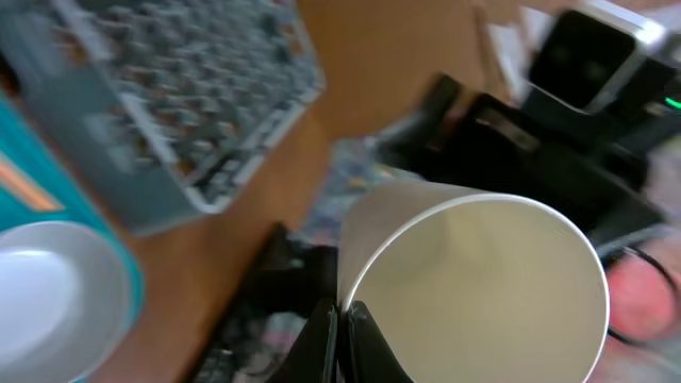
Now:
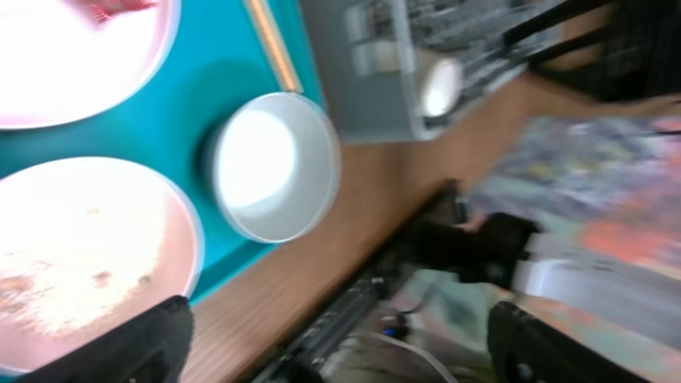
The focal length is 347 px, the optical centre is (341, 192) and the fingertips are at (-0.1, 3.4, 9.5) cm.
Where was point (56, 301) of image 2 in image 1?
out of view
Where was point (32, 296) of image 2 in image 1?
out of view
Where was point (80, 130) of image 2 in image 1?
out of view
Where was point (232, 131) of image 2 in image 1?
out of view
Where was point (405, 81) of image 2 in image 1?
[169, 169]
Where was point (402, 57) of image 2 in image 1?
[157, 149]
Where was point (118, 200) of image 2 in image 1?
out of view
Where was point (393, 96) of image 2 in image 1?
[165, 184]
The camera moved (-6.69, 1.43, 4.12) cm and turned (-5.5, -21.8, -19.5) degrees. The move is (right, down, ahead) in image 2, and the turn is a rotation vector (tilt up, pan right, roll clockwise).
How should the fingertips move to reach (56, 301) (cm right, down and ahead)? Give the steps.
Same point in image 1: out of view, so can't triangulate
Estimated depth ≈ 20.9 cm
Right of the camera ≈ -17.4 cm
Down from the camera ≈ 6.6 cm
Offset = (right, down, depth) - fingertips = (-17.4, 6.6, 20.9) - (-0.1, 3.4, 9.5) = (-17.3, 3.2, 11.4) cm
Is that point where the fingertips would close? no
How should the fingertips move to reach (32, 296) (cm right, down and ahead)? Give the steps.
Same point in image 1: out of view, so can't triangulate
Estimated depth ≈ 20.0 cm
Right of the camera ≈ -18.1 cm
Down from the camera ≈ 6.0 cm
Offset = (right, down, depth) - fingertips = (-18.1, 6.0, 20.0) - (-0.1, 3.4, 9.5) = (-18.0, 2.6, 10.5) cm
Is that point where the fingertips would close? no
